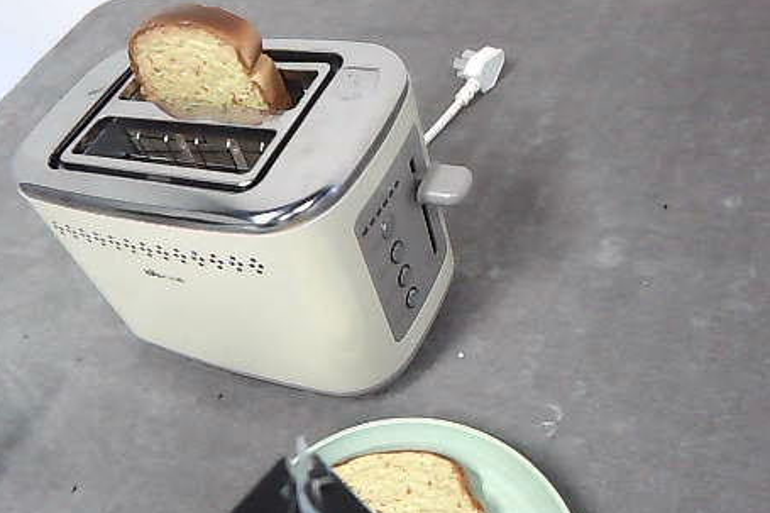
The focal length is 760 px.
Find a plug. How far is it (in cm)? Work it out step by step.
Position in the image: (478, 65)
Edges: (464, 51), (498, 75)
Span in pixels = sqrt((498 - 464)^2 + (75 - 51)^2) = 42 px
Physical span: about 3.8 cm
Depth = focal length * physical span / span in pixels = 760 * 3.8 / 42 = 68.8 cm
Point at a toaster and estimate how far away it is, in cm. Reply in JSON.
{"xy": [275, 248], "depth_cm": 39.7}
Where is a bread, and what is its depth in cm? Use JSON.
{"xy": [198, 61], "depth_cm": 46.0}
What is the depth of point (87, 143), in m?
0.491
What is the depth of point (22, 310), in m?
0.696
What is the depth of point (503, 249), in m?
0.558
